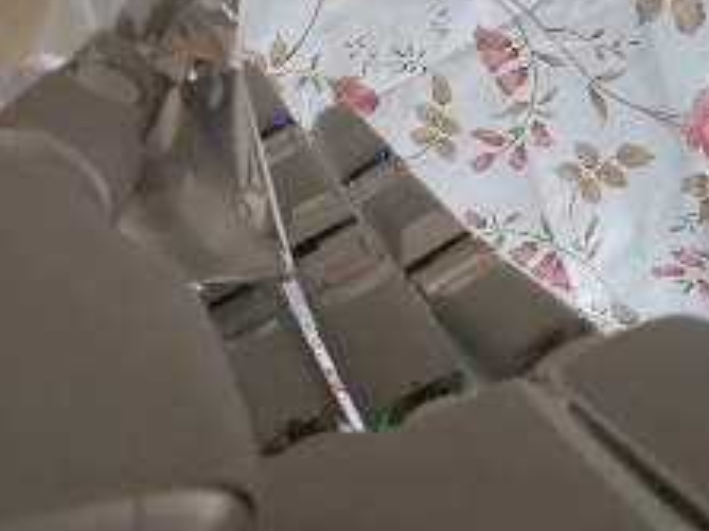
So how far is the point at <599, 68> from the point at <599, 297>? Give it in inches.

I'd say 7.5 in.

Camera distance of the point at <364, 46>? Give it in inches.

Roughly 24.5 in.

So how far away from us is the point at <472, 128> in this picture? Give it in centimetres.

About 63.0 cm.

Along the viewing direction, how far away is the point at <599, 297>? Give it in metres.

0.668 m.

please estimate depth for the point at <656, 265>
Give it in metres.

The point at <656, 265> sits about 0.633 m away.

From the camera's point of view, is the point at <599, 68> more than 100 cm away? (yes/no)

no

